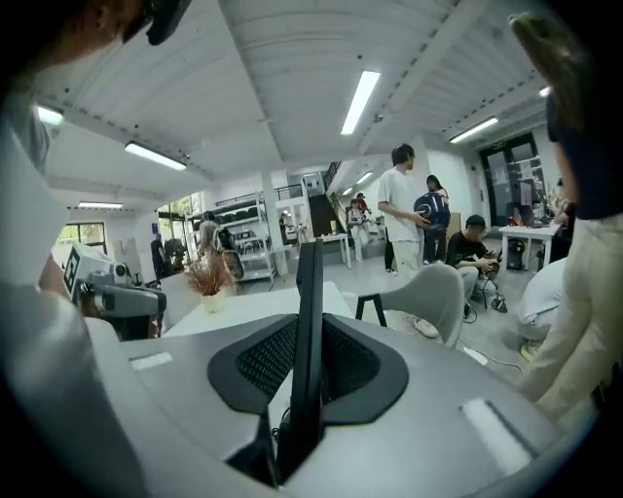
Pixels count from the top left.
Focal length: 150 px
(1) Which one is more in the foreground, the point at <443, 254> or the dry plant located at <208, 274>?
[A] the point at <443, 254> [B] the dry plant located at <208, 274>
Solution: B
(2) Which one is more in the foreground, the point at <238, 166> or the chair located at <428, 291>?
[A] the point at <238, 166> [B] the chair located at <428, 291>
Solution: B
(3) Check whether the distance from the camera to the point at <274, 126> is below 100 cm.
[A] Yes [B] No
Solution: B
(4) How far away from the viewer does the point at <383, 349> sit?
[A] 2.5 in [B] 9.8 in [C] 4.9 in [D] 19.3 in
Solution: A
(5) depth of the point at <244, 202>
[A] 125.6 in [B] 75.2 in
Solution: A
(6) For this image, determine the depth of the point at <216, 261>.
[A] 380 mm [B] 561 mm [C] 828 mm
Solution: B
